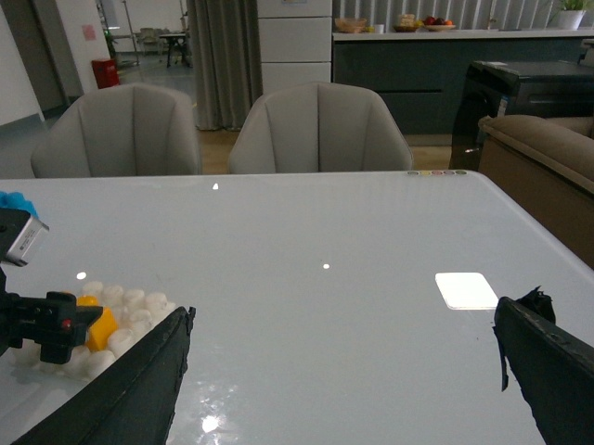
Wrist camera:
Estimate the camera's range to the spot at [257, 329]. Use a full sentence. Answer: From the viewpoint of this photo, the spot at [257, 329] is 17.7 inches away.
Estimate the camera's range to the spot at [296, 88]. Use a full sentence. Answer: From the viewpoint of this photo, the spot at [296, 88] is 38.1 inches away.
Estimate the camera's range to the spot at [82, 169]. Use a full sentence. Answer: From the viewpoint of this photo, the spot at [82, 169] is 41.0 inches away.
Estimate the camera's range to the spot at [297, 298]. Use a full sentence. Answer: From the viewpoint of this photo, the spot at [297, 298] is 19.7 inches away.
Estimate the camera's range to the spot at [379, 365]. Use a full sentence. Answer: From the viewpoint of this photo, the spot at [379, 365] is 15.8 inches away.
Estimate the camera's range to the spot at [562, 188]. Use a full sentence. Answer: From the viewpoint of this photo, the spot at [562, 188] is 43.2 inches away.
